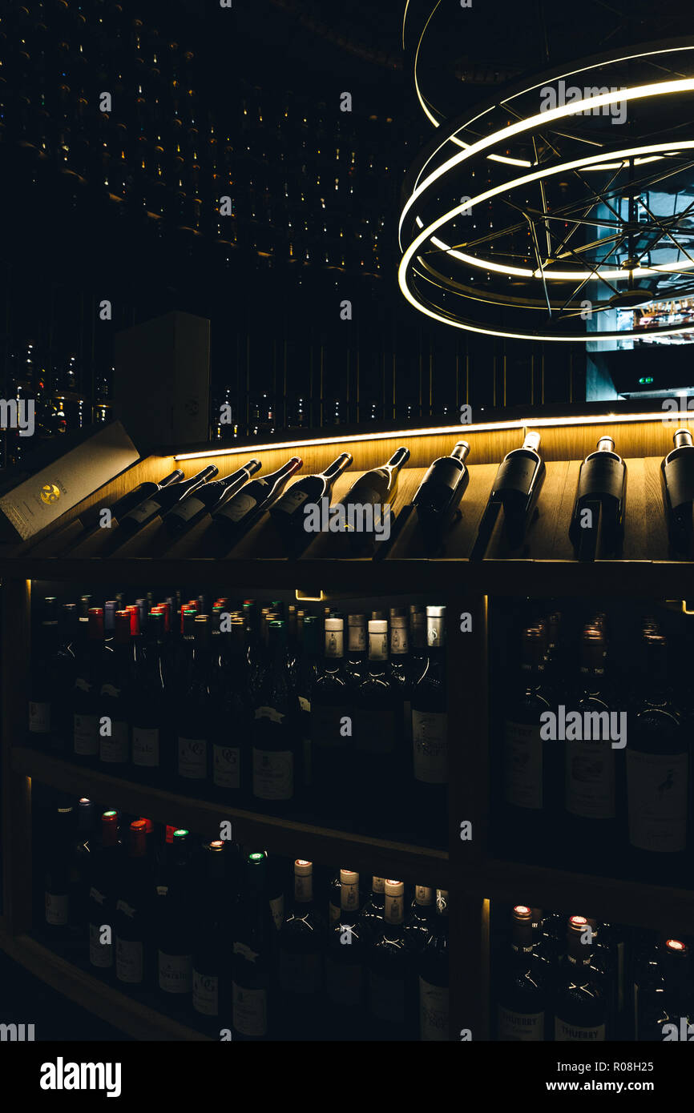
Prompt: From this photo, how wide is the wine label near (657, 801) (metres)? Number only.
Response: 0.07

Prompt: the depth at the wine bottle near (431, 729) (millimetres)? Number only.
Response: 1066

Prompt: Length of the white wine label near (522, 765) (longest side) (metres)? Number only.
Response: 0.12

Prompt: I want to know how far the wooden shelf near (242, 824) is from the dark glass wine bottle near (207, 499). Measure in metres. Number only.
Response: 0.60

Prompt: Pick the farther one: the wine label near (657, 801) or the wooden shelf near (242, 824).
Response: wooden shelf

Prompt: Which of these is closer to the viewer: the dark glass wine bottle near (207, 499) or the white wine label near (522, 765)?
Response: white wine label

